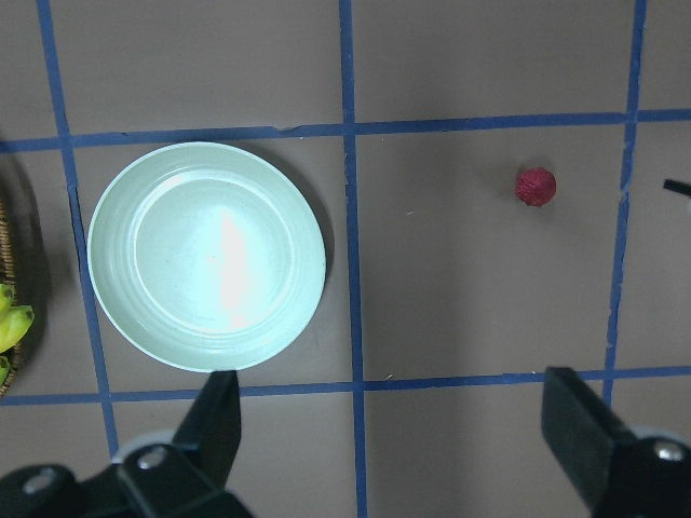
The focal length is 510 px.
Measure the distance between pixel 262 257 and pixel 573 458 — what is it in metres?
0.35

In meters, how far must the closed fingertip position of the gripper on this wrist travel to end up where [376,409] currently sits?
0.35

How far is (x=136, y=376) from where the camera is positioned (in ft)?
1.57

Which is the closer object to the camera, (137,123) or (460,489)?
(137,123)

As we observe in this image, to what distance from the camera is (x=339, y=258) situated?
0.45 m

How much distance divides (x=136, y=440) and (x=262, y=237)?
0.799ft

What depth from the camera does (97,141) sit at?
0.43 meters

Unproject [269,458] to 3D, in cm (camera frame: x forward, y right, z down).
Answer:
(50.2, -8.4, 20.0)

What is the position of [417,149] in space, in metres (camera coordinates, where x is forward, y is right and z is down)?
(0.432, 0.054, -0.092)

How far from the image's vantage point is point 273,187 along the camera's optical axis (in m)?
0.42

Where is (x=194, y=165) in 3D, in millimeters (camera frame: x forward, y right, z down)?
(420, -133, -76)

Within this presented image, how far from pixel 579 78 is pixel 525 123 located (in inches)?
2.21

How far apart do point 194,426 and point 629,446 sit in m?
0.09

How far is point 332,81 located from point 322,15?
0.05 meters

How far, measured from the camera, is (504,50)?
0.41 metres

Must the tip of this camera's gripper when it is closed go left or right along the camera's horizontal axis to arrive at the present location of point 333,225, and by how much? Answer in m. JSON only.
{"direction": "left", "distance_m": 0.030}

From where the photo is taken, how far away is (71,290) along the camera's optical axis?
1.497ft

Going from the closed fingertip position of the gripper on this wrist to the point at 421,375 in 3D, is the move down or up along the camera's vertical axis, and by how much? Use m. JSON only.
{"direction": "down", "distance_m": 0.074}

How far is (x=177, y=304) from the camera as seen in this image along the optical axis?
0.45m

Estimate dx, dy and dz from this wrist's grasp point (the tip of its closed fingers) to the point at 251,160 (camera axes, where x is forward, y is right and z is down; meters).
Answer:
(0.254, -0.096, -0.118)

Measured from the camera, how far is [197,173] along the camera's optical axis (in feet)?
1.39

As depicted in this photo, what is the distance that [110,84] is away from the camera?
0.42 meters

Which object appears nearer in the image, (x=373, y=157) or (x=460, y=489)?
(x=373, y=157)

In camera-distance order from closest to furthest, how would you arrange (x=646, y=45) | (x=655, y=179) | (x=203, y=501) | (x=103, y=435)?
(x=203, y=501) → (x=646, y=45) → (x=655, y=179) → (x=103, y=435)

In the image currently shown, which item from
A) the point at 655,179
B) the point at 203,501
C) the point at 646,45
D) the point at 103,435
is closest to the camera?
the point at 203,501

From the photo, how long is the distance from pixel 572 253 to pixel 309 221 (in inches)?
9.40

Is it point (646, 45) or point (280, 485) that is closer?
point (646, 45)
